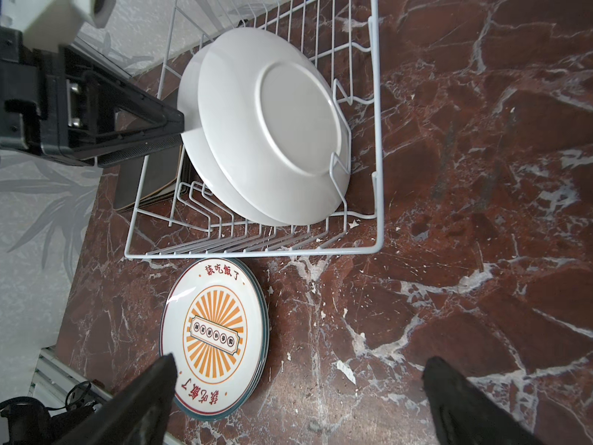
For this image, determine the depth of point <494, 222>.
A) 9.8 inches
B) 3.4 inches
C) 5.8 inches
A)
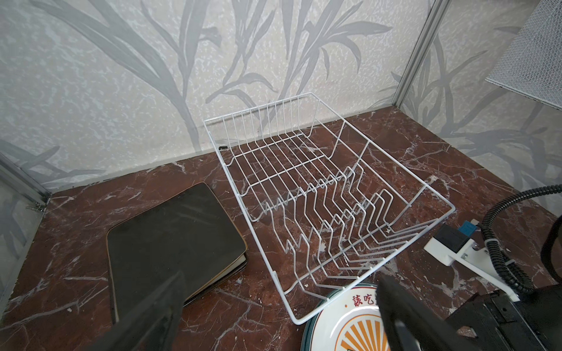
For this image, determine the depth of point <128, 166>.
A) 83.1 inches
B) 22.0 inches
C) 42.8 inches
B)
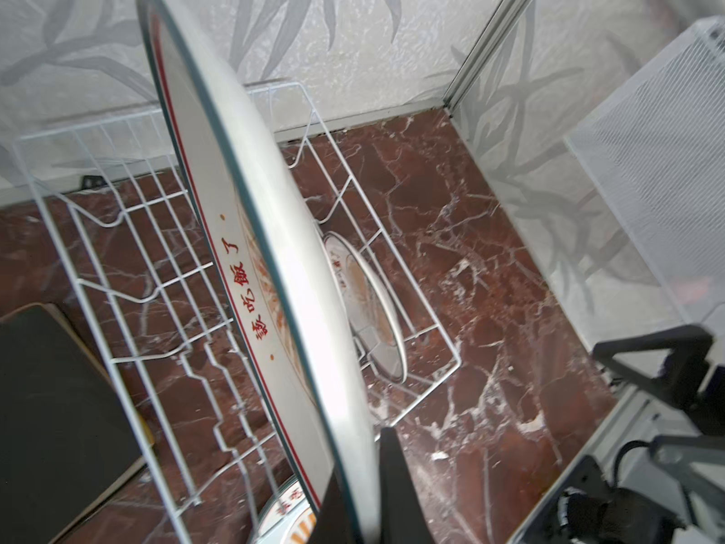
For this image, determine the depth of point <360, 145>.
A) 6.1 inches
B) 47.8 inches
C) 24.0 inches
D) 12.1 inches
C)
